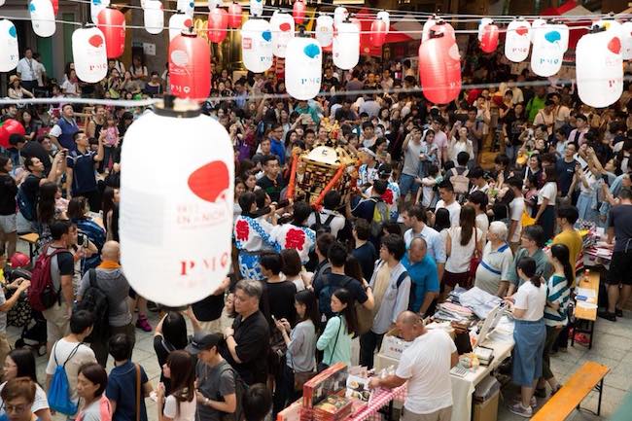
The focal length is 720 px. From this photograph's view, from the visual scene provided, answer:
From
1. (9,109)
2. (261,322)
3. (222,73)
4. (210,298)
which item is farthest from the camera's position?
(222,73)

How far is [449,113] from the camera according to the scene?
1592 cm

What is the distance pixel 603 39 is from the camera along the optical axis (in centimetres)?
720

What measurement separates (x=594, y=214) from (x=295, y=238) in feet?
18.7

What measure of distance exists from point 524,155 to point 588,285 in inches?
164

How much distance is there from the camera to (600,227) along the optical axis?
10914mm

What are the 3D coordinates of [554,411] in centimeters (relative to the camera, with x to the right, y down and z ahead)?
(214, 181, 647)

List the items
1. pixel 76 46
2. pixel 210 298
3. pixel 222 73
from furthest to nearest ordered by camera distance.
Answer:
pixel 222 73 > pixel 76 46 > pixel 210 298

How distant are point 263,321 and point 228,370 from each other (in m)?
0.59

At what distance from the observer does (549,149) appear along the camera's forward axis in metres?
12.7

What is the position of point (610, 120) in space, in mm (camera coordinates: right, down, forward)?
(6075, -1868, 14883)

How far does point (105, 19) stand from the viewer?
12156 mm

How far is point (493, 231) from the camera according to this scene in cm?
755

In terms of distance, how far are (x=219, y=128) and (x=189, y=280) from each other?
758mm

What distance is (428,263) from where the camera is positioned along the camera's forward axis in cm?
706

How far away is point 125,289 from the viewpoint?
632 cm

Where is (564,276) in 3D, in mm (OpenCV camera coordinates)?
(2427, 646, 7039)

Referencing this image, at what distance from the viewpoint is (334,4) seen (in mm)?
22688

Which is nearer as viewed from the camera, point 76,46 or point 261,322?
point 261,322

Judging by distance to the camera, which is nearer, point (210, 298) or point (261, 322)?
point (261, 322)

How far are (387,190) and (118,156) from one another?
467 centimetres

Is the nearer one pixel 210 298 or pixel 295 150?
pixel 210 298

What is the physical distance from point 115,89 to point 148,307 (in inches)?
428
